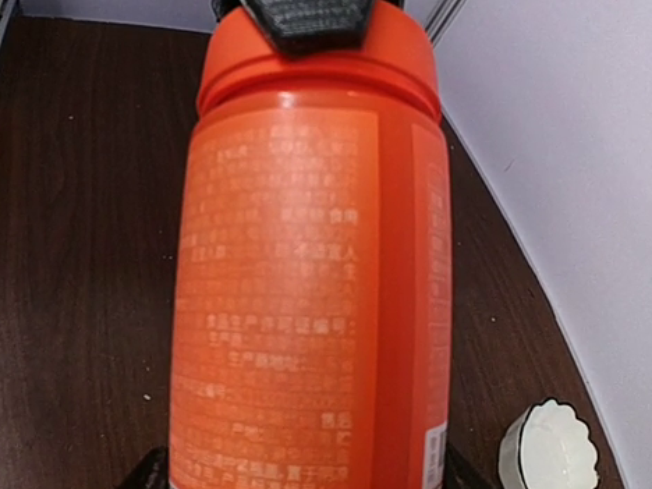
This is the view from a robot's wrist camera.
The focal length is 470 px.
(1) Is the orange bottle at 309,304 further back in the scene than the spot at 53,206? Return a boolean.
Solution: false
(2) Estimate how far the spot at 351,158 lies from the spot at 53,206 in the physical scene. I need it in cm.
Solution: I get 40.4 cm.
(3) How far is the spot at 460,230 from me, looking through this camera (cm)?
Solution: Roughly 62.9 cm from the viewpoint.
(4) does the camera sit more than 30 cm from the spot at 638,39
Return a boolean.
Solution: true
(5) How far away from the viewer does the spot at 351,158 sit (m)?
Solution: Estimated at 0.071 m.
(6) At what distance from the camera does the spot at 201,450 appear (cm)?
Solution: 6.7 cm, roughly.
